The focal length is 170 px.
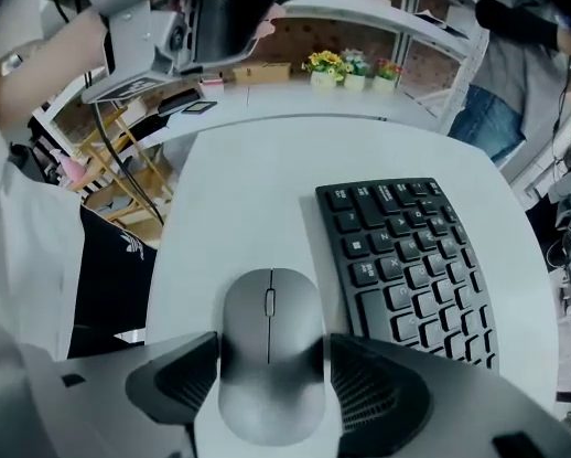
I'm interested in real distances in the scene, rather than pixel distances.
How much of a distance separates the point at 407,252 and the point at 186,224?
19.1cm

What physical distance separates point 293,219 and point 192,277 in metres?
0.10

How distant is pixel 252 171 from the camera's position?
0.18m

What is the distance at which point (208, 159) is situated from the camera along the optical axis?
0.19 meters

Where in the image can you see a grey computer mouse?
[269,349]

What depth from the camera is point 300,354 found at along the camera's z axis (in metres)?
0.07

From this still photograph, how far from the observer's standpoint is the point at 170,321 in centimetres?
9.9

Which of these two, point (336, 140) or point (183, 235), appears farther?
point (336, 140)

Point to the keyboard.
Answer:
(409, 262)

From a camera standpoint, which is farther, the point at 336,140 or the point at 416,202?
the point at 336,140

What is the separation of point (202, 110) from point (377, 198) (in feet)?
2.69

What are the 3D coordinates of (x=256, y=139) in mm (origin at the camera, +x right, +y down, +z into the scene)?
(-37, -120, 209)

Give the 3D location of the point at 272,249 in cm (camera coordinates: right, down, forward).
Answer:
(-1.0, 1.6, 12.9)

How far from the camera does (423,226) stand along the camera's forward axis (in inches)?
4.71

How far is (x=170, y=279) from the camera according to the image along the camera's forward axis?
0.12 m

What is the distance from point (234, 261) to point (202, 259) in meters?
0.03

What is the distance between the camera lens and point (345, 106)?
65.1cm

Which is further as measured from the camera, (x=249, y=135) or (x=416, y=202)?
(x=249, y=135)

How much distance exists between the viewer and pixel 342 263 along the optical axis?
4.36 inches
